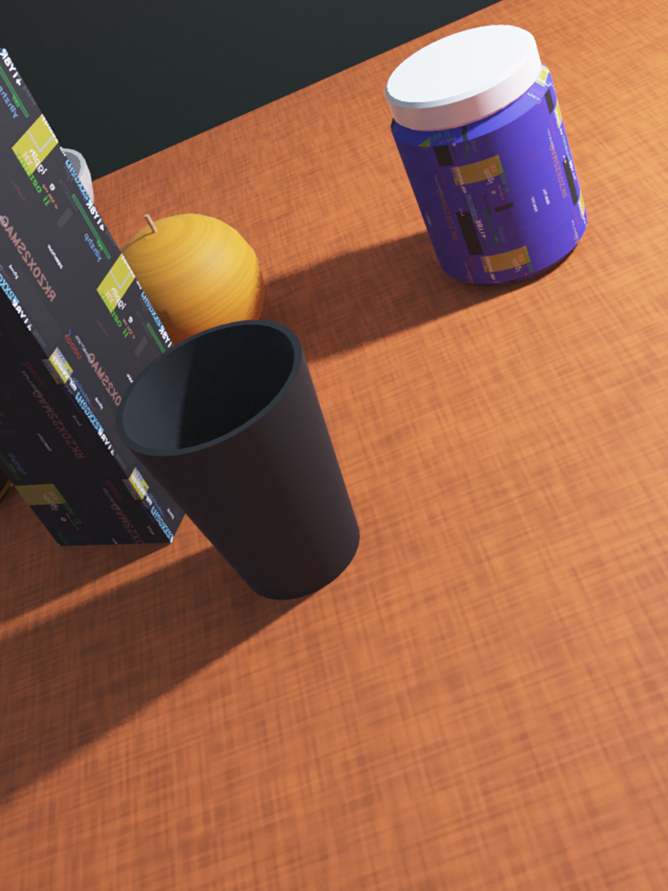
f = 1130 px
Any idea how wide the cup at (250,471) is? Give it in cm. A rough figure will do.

7

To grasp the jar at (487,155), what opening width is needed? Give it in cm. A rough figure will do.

8

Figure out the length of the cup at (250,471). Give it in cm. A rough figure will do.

11

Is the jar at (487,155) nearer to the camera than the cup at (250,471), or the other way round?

cup

